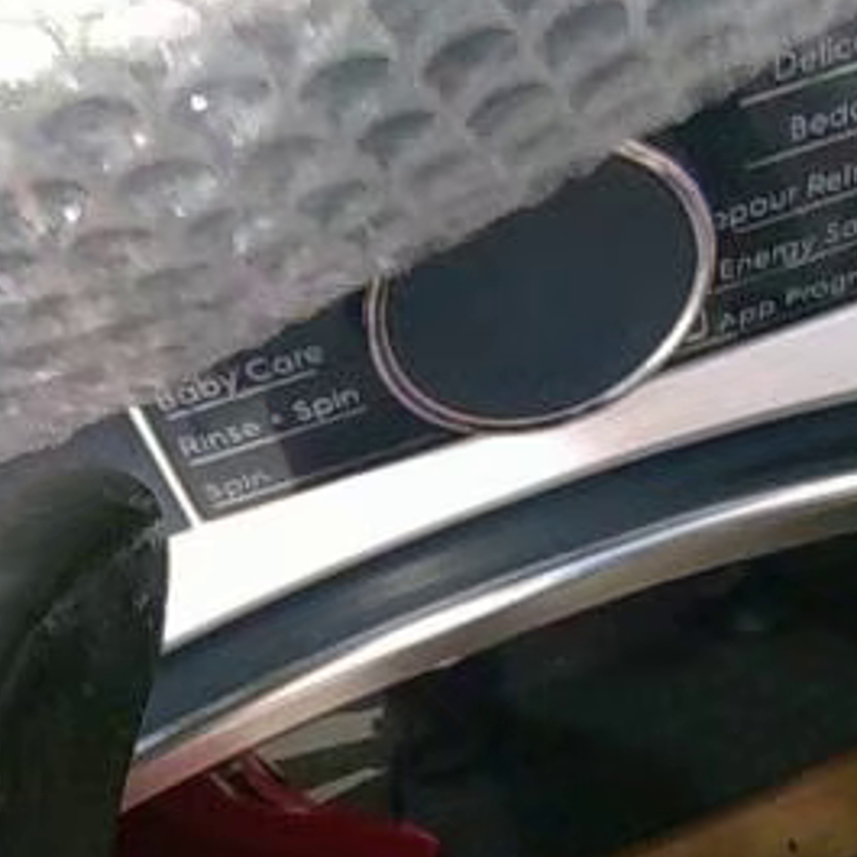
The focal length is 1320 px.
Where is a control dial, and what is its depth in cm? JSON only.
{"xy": [541, 318], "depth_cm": 19.6}
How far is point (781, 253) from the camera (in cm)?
21.4
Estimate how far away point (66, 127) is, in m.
0.094
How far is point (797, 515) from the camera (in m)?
0.266
